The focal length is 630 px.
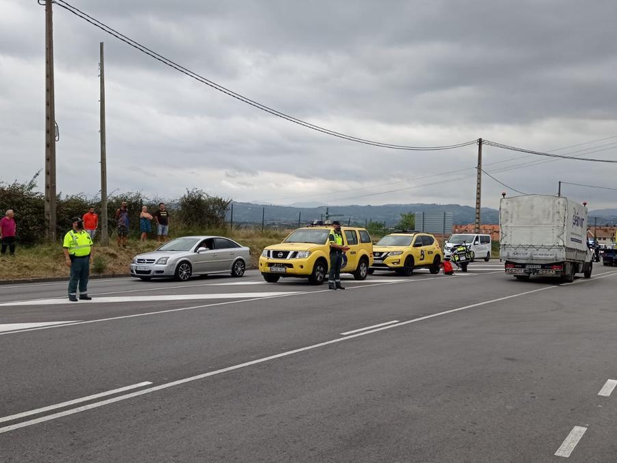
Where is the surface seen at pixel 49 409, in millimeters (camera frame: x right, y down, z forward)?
(-2204, 1513, 5265)

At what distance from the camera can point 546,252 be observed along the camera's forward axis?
21.5 metres

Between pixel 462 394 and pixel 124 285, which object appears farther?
pixel 124 285

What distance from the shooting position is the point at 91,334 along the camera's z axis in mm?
8864

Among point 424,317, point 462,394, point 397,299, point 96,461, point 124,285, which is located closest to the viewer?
point 96,461

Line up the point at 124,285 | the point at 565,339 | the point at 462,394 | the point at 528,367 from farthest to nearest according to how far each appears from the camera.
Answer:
the point at 124,285 > the point at 565,339 > the point at 528,367 > the point at 462,394

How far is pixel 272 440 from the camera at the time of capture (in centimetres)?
469

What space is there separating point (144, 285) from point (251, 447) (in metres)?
13.6

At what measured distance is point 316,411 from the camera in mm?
5474

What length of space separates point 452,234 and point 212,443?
3779 centimetres

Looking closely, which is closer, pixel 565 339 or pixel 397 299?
pixel 565 339

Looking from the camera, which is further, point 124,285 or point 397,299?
point 124,285

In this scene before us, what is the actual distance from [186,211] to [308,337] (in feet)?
83.1

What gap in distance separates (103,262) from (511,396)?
17.8 metres

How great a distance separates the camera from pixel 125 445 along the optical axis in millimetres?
4486

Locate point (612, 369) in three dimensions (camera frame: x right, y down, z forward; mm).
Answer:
(3608, 1639, 7663)

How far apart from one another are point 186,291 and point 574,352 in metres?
9.33

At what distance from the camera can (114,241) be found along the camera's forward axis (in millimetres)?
26747

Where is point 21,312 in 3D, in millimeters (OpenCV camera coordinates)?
(-5114, 1443, 10998)

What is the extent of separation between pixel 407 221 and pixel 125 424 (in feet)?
245

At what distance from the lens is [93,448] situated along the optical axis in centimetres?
440

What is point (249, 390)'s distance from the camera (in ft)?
20.0

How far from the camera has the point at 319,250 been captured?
707 inches
